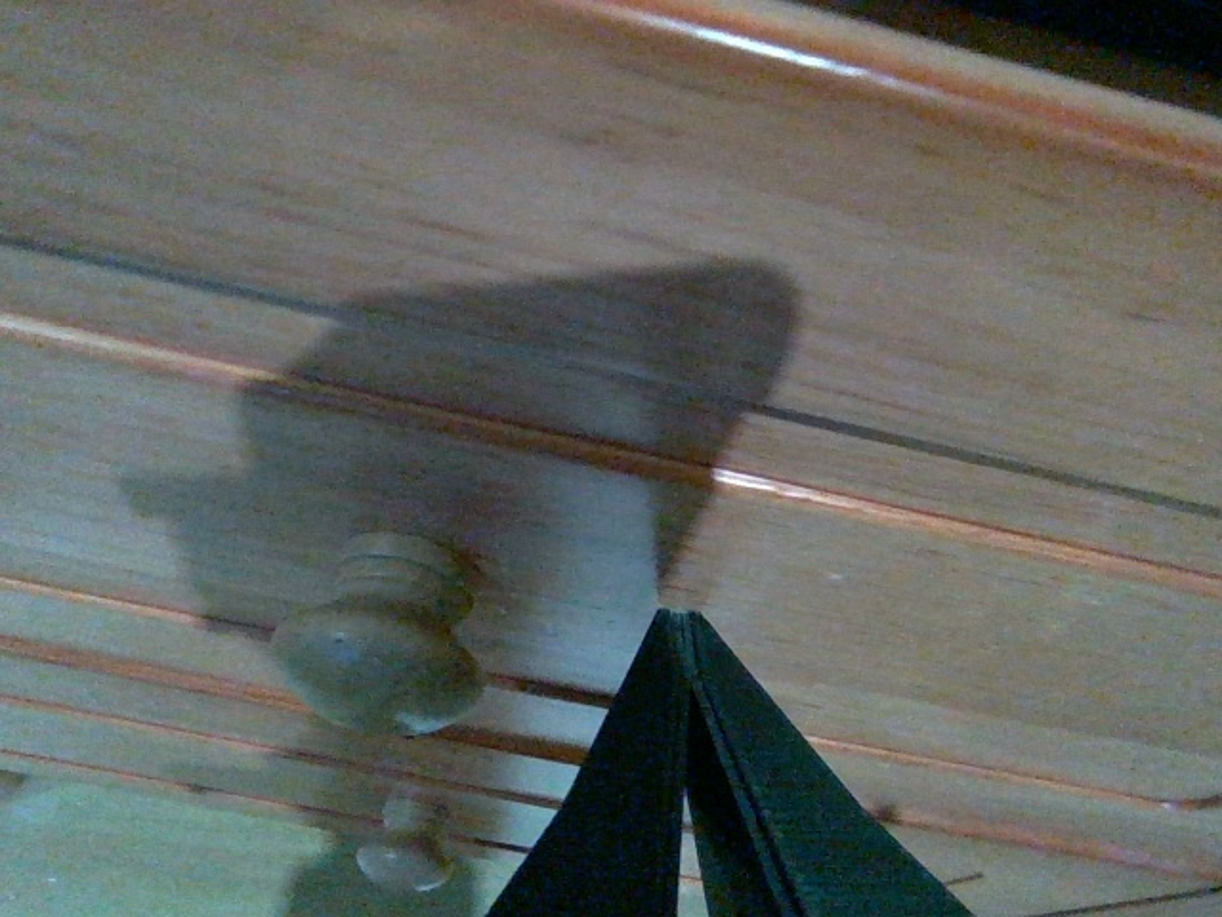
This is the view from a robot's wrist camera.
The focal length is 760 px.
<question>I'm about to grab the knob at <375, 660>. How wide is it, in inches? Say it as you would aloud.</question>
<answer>One inch</answer>
